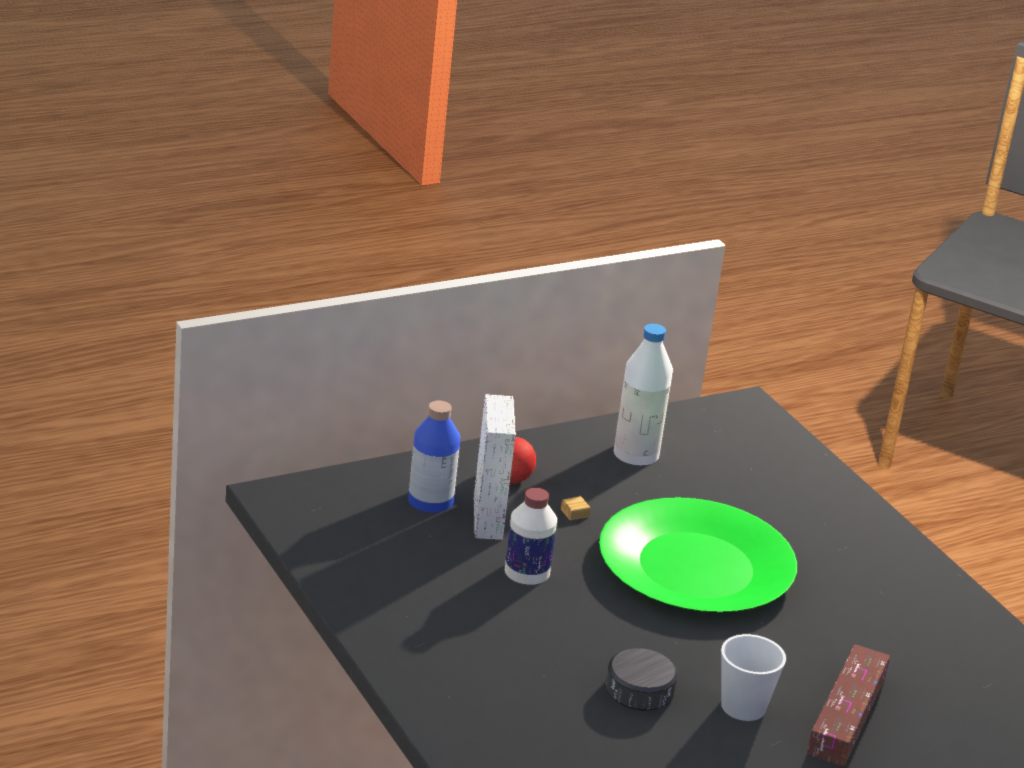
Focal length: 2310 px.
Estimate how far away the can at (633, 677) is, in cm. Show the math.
Real size ≈ 8.3 cm
Endpoints: (607, 674), (675, 684)
Size in pixels = √((675 - 607)² + (684 - 674)²) = 69 px
Distance = focal length · real size / size in pixels = 2310 · 8.3 / 69 = 277.9 cm
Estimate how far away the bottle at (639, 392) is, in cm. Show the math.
Real size ≈ 6.4 cm
Endpoints: (622, 390), (667, 397)
Size in pixels = √((667 - 622)² + (397 - 390)²) = 46 px
Distance = focal length · real size / size in pixels = 2310 · 6.4 / 46 = 321.4 cm
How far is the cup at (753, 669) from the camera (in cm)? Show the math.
Real size ≈ 10.1 cm
Endpoints: (753, 635), (753, 719)
Size in pixels = 719 - 635 = 84 px
Distance = focal length · real size / size in pixels = 2310 · 10.1 / 84 = 277.8 cm
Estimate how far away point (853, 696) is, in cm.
279.3
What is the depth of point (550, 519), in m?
2.96
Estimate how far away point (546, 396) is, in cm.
352.9
